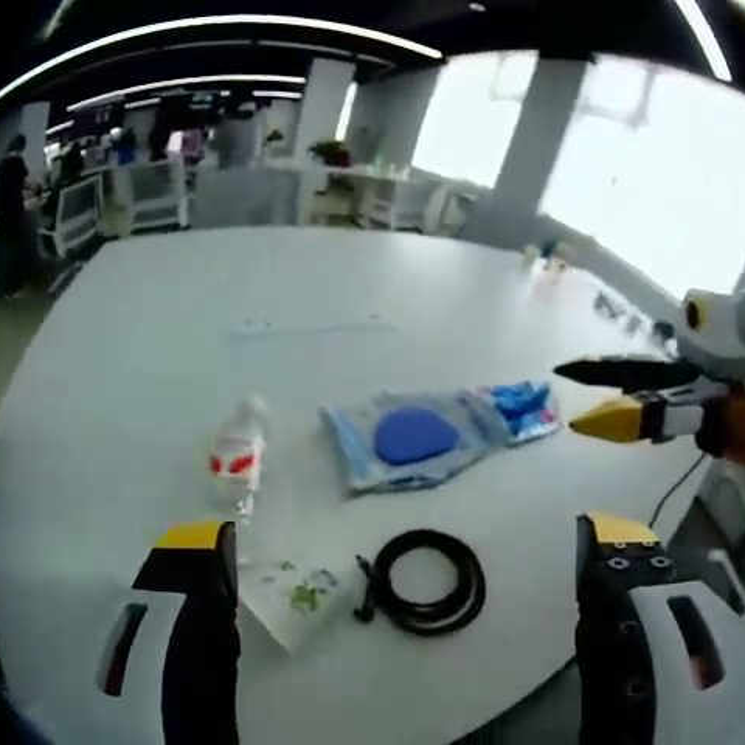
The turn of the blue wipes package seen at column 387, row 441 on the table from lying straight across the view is 18°.
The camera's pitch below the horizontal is 39°.
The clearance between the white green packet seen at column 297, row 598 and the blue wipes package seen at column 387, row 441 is 7 centimeters.
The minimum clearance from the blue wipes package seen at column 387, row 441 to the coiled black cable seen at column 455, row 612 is 5 centimeters.
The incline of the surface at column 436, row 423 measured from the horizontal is 2°.
